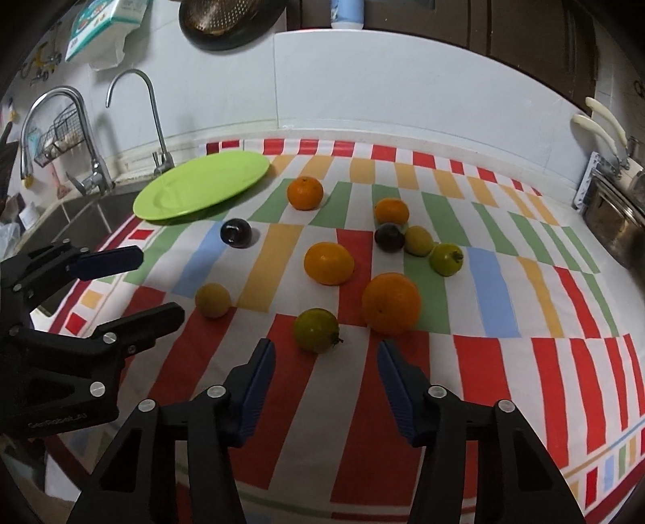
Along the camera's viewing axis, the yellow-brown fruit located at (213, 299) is 16.2 cm out.
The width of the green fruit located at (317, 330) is 2.8 cm.
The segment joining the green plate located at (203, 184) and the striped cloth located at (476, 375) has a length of 40.6 cm.
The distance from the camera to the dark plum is 21.4 cm.
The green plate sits 32.8 cm from the camera.
